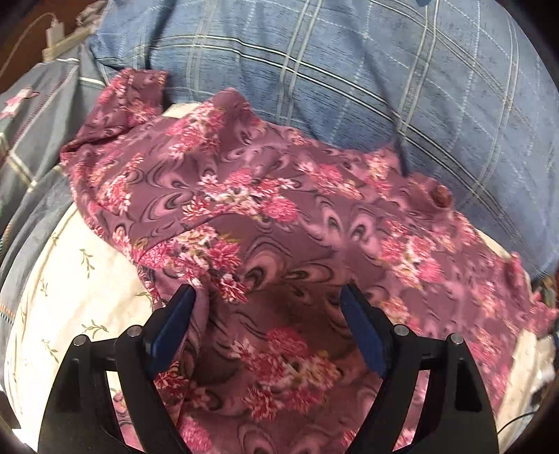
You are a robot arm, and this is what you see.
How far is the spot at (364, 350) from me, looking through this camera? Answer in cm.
About 8 cm
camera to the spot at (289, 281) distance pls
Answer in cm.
About 13 cm
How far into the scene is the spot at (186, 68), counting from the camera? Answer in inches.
About 9 in
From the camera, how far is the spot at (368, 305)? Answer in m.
About 0.09 m
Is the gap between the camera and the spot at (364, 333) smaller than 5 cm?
No
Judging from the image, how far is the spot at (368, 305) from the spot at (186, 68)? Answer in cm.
About 34 cm
